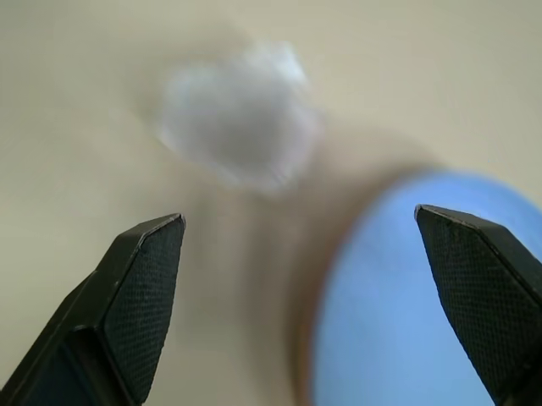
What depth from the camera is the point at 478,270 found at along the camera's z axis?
7.2 cm

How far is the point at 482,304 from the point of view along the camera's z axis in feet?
0.233

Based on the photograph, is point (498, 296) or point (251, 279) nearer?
point (498, 296)

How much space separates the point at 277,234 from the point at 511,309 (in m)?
0.115

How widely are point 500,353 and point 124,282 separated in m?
0.075

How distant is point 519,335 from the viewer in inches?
2.39

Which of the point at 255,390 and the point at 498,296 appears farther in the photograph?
the point at 255,390

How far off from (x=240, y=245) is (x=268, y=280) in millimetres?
22

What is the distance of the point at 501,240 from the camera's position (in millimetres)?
71

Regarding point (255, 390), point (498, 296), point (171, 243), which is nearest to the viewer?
point (498, 296)

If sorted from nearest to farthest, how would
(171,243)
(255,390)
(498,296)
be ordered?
(498,296), (171,243), (255,390)

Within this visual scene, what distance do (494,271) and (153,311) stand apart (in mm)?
72

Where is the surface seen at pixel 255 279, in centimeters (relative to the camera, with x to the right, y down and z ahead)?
(-0.6, 3.6, 15.9)

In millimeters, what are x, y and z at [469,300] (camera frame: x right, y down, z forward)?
(45, 22, 76)

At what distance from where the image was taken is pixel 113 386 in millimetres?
61

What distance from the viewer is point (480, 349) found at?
2.82 inches

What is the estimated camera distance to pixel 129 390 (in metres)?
0.063

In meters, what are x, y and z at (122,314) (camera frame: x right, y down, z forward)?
(-0.027, 0.021, 0.062)

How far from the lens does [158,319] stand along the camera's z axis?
0.078 meters

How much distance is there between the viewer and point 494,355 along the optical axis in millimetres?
67

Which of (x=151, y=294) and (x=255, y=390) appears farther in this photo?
(x=255, y=390)

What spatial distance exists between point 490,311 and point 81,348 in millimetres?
78
